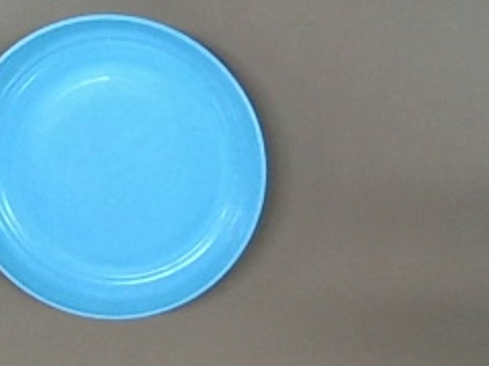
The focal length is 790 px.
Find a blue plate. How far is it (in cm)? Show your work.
Position in the image: (111, 166)
Edge pixels: (111, 15), (111, 317)
Apparent size = 317 - 15 = 302 px
Physical size ≈ 19.9 cm
Depth = focal length × physical size / apparent size = 790 × 19.9 / 302 = 52.1 cm
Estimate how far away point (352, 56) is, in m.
0.513
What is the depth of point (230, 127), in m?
0.512
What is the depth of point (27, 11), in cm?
50.9
